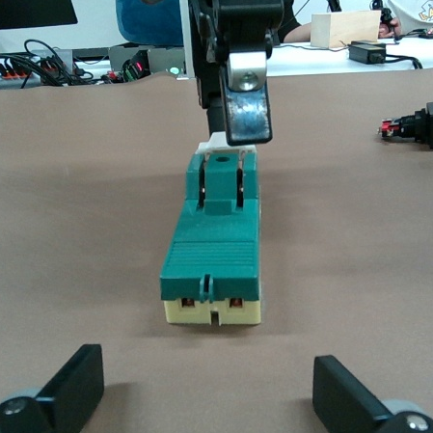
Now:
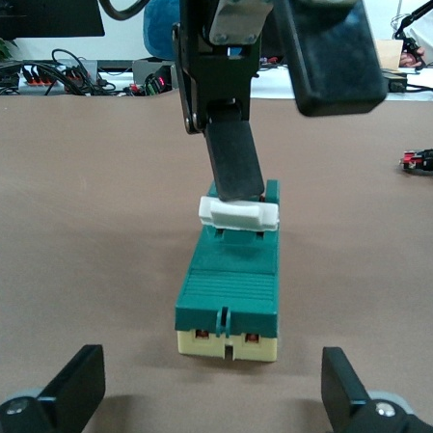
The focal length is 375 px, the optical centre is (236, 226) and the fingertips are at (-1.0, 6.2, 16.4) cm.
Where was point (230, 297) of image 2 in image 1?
[212, 265]
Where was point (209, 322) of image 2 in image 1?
[193, 290]
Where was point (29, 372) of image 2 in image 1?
[24, 350]
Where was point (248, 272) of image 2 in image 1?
[229, 241]
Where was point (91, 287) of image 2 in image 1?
[79, 269]
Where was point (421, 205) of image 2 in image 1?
[399, 171]
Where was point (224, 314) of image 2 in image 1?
[206, 281]
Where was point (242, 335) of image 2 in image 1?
[226, 300]
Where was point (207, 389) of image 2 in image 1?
[196, 353]
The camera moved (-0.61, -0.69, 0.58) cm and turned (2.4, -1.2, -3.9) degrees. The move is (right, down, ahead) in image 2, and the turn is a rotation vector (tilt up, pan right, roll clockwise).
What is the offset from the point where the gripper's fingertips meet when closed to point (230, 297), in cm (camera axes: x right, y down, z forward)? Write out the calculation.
Same point in image 1: (212, 265)
Lens distortion: small
With the camera's turn undone = (212, 265) rotated by (-2.4, 1.2, 3.9) degrees = (217, 279)
Shift in y = 279 − 297 = -18 px
Pixels from centre = 279 − 226 = 53 px
Depth = (focal length × move down − pixels from centre × move ahead) ÷ shift = (375 × (-0.69) − 53 × 0.58) ÷ (-18) = (-258.75 − 30.74) ÷ (-18) = -289.49 ÷ (-18) = 16.1 cm
Right of the camera = (x − centre x) × depth ÷ focal length = (230 − 236) × 16.1 ÷ 375 = -0.3 cm
Down from the camera = (y − centre y) × depth ÷ focal length = (297 − 226) × 16.1 ÷ 375 = 3.0 cm
From the fingertips = (right, down, depth) − fingertips = (-0.3, 3.0, 16.1) − (-1.0, 6.2, 16.4) = (0.7, -3.2, -0.3) cm
Would the fingertips close on that exact spot? no
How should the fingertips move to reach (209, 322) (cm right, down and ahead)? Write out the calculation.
Same point in image 1: (193, 290)
Lens distortion: small
With the camera's turn undone = (193, 290) rotated by (-2.4, 1.2, 3.9) degrees = (196, 303)
Shift in y = 303 − 322 = -19 px
Pixels from centre = 303 − 226 = 77 px
Depth = (focal length × move down − pixels from centre × move ahead) ÷ shift = (375 × (-0.69) − 77 × 0.58) ÷ (-19) = (-258.75 − 44.66) ÷ (-19) = -303.41 ÷ (-19) = 16.0 cm
Right of the camera = (x − centre x) × depth ÷ focal length = (209 − 236) × 16.0 ÷ 375 = -1.2 cm
Down from the camera = (y − centre y) × depth ÷ focal length = (322 − 226) × 16.0 ÷ 375 = 4.1 cm
From the fingertips = (right, down, depth) − fingertips = (-1.2, 4.1, 16.0) − (-1.0, 6.2, 16.4) = (-0.2, -2.1, -0.4) cm
Would the fingertips close on that exact spot? no
